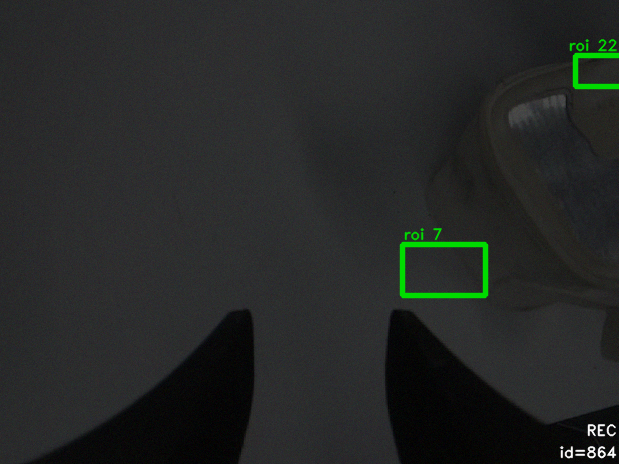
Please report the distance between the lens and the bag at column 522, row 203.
About 27.7 centimetres.
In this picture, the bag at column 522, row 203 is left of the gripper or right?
Right.
